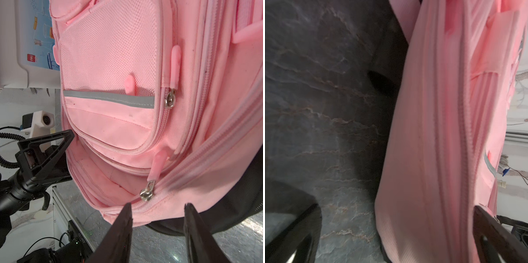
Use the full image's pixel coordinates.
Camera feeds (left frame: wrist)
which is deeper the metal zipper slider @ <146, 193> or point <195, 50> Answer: The metal zipper slider @ <146, 193>
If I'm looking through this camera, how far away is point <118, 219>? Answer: ~0.081m
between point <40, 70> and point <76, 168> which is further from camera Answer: Point <40, 70>
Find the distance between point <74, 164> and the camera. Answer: ~0.269m
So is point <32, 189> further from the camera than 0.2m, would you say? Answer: Yes
